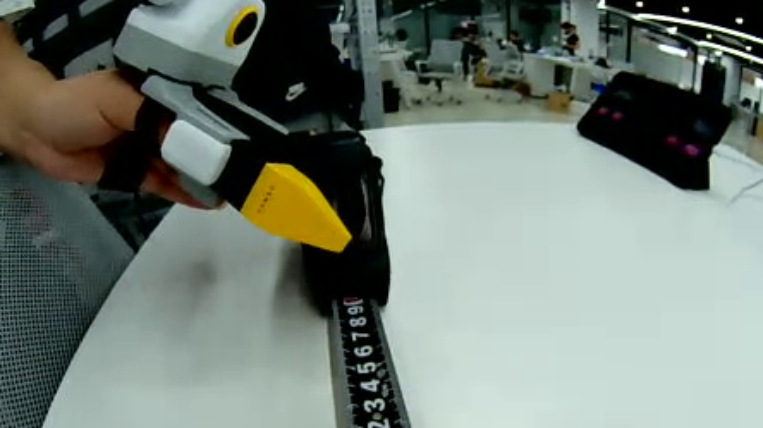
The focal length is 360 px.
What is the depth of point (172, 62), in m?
0.13
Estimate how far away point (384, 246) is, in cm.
19.3
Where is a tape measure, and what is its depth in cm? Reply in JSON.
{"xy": [375, 425], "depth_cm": 11.8}
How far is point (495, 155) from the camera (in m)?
0.42
